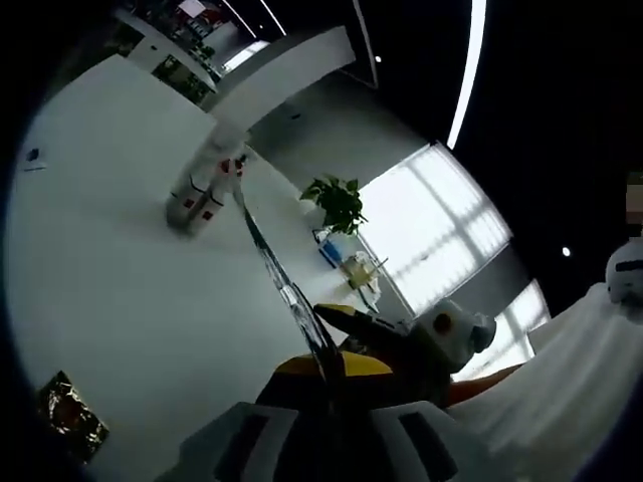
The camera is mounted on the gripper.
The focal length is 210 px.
the spot at pixel x=436, y=236 camera distance (feet):
7.6
depth reading for the spot at pixel x=397, y=263 (feet):
8.0
spatial distance the spot at pixel x=397, y=263 to the spot at pixel x=217, y=207 (feet):
7.7
the spot at pixel x=353, y=142 to the spot at pixel x=316, y=128 straight line (feet):
2.0
